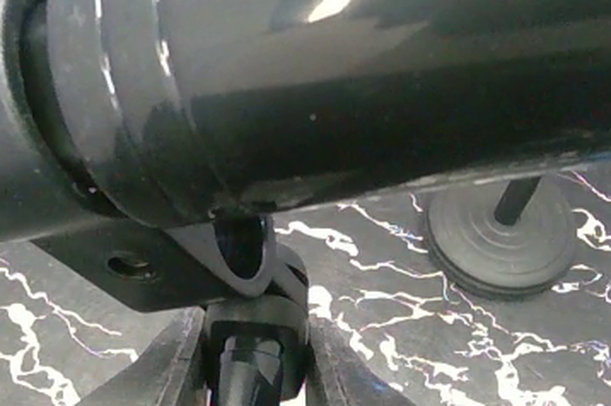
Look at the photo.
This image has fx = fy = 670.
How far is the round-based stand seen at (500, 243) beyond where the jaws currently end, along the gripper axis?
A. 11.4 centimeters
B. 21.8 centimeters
B
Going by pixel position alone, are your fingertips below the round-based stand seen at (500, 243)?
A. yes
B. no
A
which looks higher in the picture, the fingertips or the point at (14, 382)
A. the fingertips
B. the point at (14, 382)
A
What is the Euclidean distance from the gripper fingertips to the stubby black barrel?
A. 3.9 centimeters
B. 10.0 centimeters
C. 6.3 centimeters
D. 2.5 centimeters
B
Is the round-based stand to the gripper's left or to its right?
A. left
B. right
B
